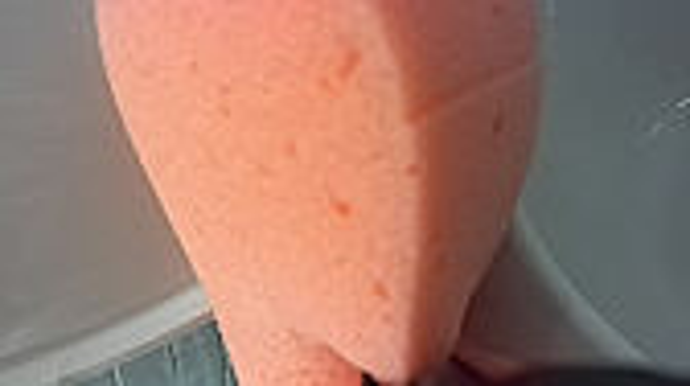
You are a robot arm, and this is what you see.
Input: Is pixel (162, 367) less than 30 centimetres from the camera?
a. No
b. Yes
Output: a. No
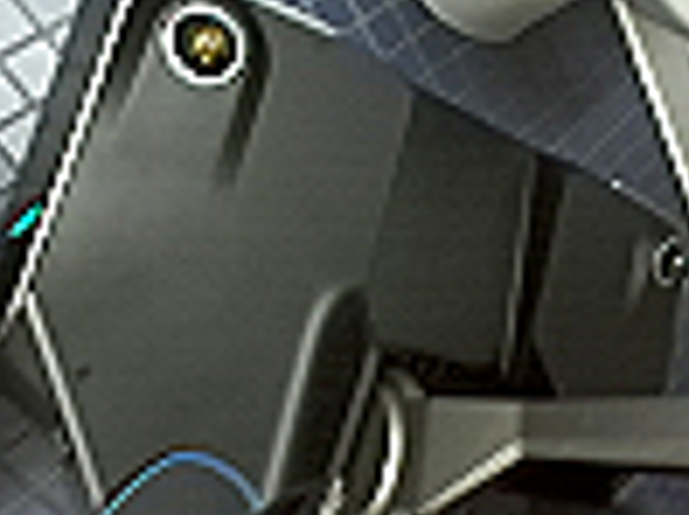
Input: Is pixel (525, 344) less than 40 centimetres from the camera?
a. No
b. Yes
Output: a. No
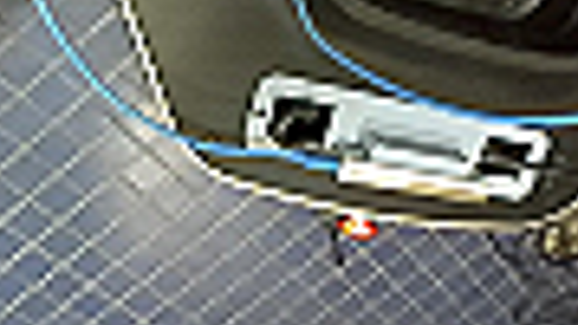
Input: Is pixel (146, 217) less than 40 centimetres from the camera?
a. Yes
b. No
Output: b. No
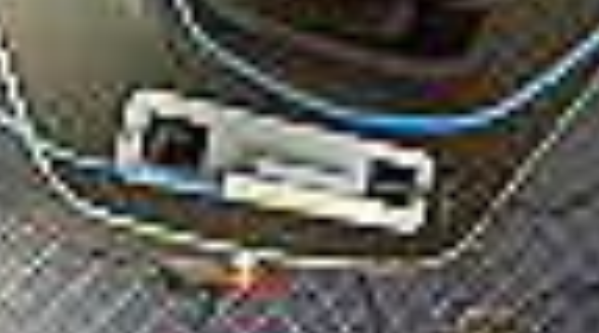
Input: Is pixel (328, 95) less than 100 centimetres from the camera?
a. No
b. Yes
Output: b. Yes
